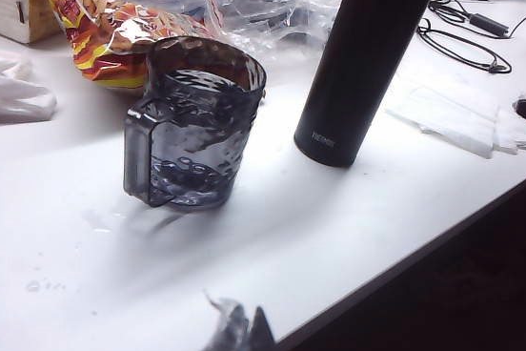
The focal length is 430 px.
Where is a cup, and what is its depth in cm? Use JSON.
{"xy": [188, 128], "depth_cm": 26.0}
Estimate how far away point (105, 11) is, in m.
0.37
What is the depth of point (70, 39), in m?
0.37
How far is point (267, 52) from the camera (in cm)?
56.1
